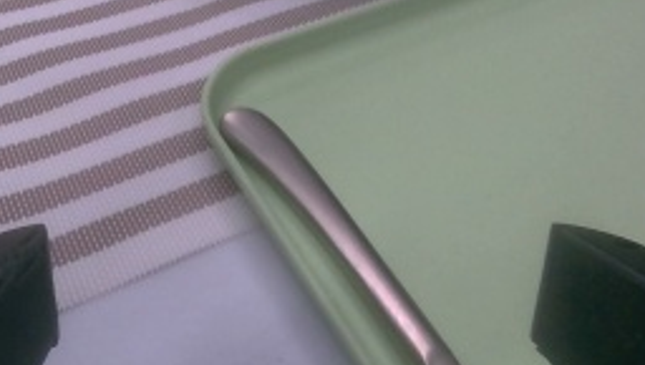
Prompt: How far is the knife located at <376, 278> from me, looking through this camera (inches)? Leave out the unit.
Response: 6.7

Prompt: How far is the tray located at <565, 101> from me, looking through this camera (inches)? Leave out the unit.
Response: 9.1

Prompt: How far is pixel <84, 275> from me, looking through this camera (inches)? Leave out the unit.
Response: 6.3

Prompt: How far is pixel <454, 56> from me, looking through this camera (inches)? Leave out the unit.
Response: 9.4

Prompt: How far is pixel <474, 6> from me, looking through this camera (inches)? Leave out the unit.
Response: 10.2

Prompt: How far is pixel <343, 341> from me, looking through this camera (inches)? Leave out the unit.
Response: 5.9

